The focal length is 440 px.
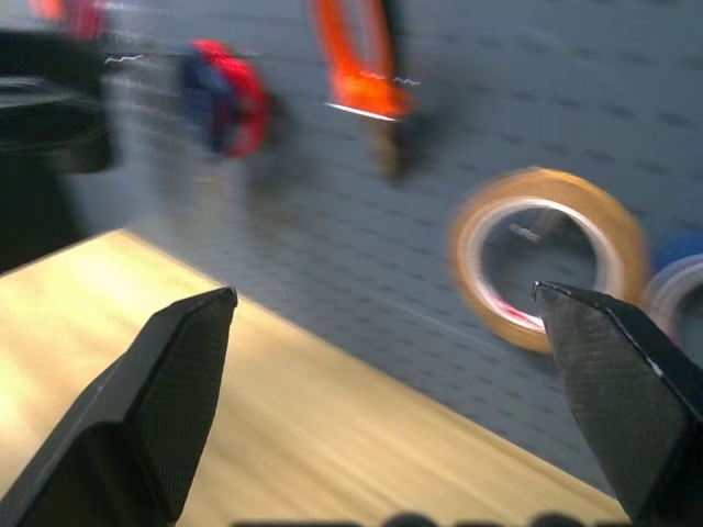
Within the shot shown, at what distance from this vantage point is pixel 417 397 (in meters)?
0.398

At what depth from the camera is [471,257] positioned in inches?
10.19

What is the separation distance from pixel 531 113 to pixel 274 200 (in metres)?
0.231

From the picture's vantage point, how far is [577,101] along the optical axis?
0.705 feet

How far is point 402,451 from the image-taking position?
1.166ft

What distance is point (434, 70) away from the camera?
24.8 cm

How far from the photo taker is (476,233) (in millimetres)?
250

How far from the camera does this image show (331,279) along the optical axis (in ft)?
1.312

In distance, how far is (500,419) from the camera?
0.359 m

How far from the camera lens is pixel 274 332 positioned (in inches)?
18.34

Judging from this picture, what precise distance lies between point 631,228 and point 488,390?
18.6 centimetres

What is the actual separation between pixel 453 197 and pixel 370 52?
0.102 m

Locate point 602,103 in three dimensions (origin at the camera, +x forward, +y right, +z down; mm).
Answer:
(210, 125, -78)

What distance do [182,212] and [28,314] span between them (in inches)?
8.44

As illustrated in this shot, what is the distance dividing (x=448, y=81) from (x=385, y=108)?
39 millimetres

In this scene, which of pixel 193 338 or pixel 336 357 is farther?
pixel 336 357

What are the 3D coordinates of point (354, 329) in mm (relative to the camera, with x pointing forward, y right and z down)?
(417, 7, 64)

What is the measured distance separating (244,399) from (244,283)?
0.145 meters

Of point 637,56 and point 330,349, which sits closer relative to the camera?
point 637,56

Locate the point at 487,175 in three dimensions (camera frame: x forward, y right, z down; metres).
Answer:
(0.260, 0.084, -0.053)

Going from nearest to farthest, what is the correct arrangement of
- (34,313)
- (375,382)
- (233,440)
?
(233,440)
(375,382)
(34,313)

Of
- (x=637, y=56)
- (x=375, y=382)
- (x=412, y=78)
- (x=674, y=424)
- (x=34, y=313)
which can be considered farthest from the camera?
(x=34, y=313)
